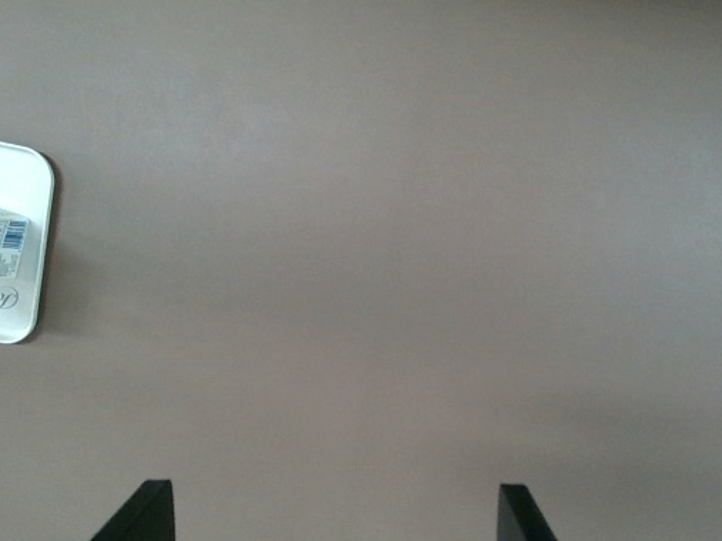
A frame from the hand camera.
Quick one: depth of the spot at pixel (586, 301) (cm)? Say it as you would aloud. fifty-seven centimetres
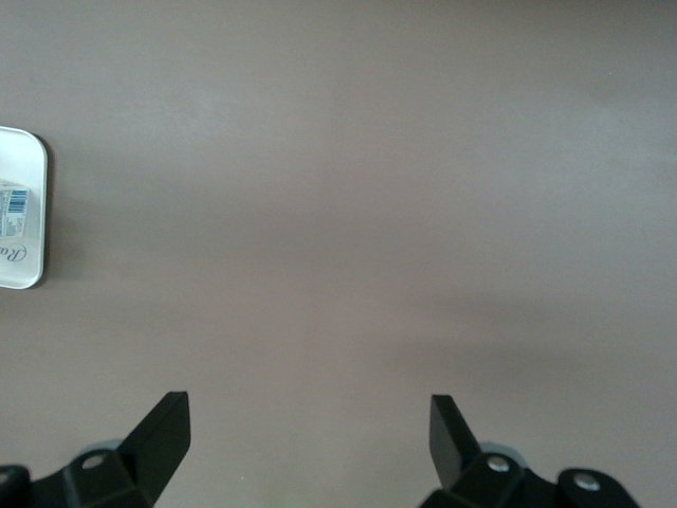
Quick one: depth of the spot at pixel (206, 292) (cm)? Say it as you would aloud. fifty-eight centimetres
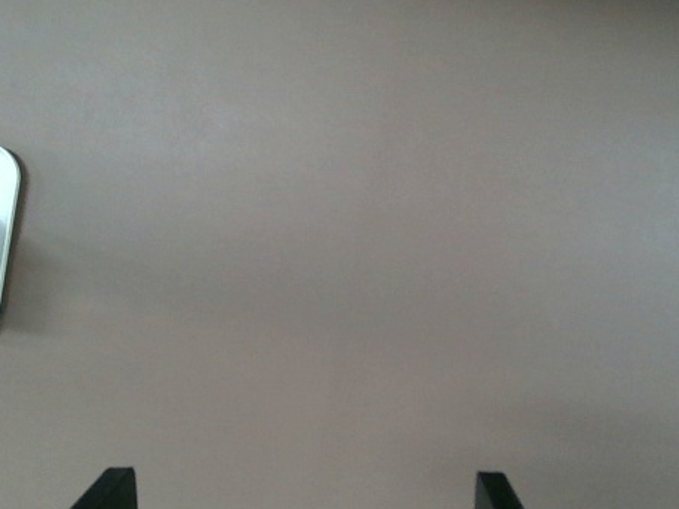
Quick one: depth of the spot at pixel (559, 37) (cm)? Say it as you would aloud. fifty-nine centimetres
